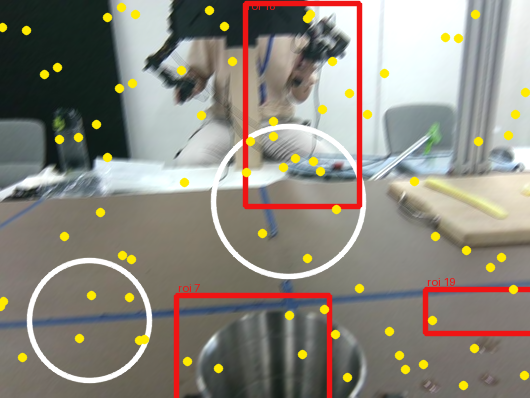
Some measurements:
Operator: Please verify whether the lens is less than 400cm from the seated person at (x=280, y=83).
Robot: Yes.
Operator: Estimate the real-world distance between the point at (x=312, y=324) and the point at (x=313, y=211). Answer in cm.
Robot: 39.6
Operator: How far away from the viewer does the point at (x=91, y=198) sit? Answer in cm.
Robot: 69.6
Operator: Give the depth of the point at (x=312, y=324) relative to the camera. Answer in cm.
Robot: 19.0
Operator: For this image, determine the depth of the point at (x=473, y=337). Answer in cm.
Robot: 29.3
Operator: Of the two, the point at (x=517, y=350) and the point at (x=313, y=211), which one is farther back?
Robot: point at (x=313, y=211)
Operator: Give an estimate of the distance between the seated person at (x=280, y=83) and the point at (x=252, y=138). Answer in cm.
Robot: 49.9
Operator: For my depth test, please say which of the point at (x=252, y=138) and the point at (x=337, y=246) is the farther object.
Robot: point at (x=252, y=138)
